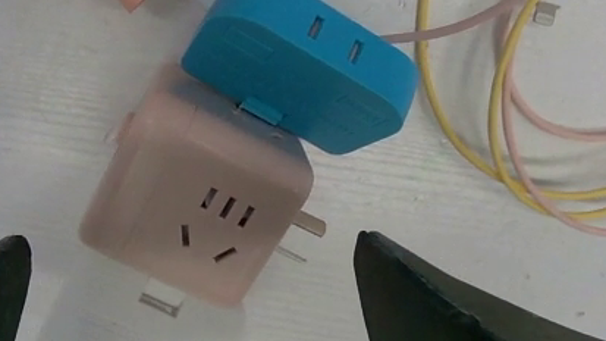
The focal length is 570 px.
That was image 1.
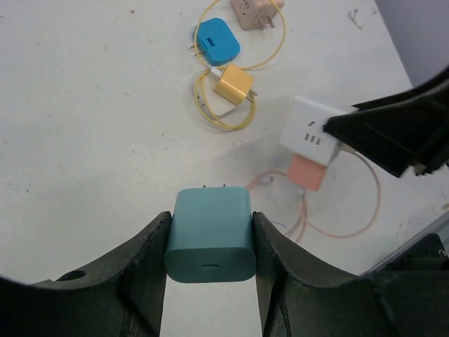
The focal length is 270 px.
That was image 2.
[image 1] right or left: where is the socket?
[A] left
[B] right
[A]
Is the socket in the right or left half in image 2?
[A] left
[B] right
[B]
